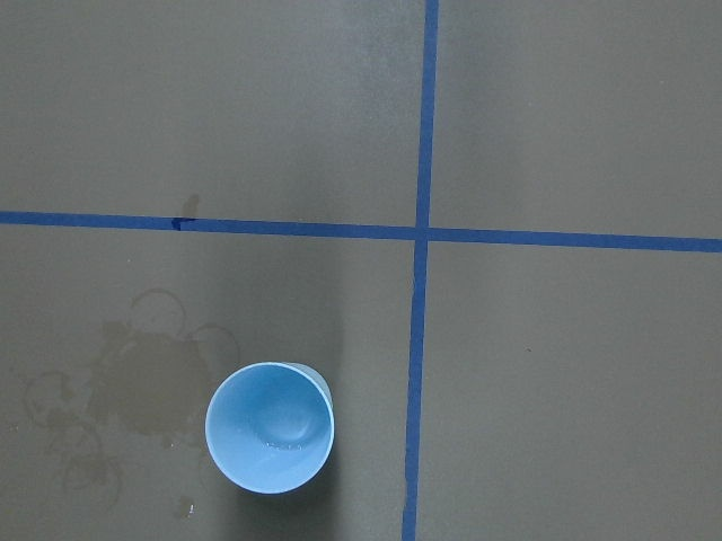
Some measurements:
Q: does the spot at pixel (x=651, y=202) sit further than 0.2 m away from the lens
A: Yes.
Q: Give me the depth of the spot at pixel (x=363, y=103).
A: The camera is 0.40 m from the spot at pixel (x=363, y=103).
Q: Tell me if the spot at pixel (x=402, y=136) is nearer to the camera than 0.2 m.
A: No.
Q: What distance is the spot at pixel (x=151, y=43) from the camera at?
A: Looks like 0.41 m.
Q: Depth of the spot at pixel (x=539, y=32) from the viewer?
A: 0.40 m from the camera.
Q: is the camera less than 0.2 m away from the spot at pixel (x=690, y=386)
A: No.
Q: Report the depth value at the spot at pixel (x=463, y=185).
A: It's about 0.39 m away.
